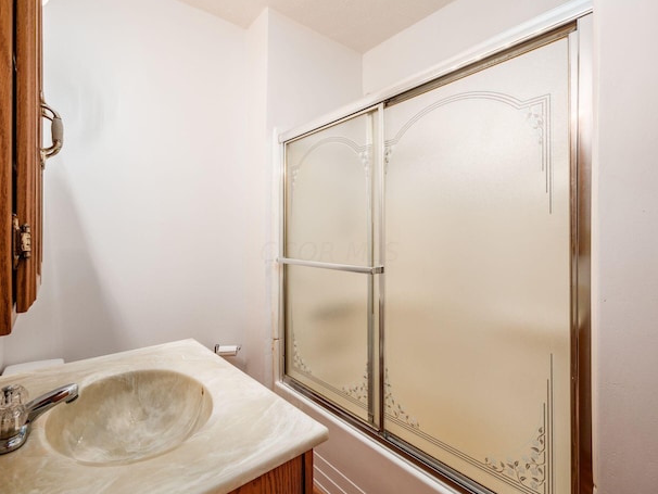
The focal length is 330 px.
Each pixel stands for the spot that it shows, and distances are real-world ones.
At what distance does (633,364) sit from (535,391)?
277 millimetres

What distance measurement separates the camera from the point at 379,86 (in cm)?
221

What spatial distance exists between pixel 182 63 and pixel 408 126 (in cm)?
135

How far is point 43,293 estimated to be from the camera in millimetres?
1427

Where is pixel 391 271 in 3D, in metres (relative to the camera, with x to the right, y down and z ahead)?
(0.24, 0.10, 1.28)

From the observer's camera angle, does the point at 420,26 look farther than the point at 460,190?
Yes

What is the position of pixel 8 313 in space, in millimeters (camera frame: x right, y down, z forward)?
(-374, 77, 383)

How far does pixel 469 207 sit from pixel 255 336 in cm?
138

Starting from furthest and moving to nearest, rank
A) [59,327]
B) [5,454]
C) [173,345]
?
[59,327] → [173,345] → [5,454]

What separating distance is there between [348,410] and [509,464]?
0.69 meters

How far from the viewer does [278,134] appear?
184 centimetres

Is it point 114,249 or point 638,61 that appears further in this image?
point 114,249

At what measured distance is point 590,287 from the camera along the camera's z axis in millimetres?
795

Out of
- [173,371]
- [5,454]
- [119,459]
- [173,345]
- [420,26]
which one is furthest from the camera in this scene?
[420,26]

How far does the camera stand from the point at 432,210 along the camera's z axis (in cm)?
114

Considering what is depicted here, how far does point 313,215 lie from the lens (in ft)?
5.49

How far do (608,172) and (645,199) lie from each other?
9 centimetres

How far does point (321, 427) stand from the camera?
705mm

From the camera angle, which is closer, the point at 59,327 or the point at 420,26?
the point at 59,327

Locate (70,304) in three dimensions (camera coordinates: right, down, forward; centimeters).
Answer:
(-117, 26, 149)

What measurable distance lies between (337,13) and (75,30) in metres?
1.30

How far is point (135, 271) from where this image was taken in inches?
65.2

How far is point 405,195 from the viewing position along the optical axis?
123cm
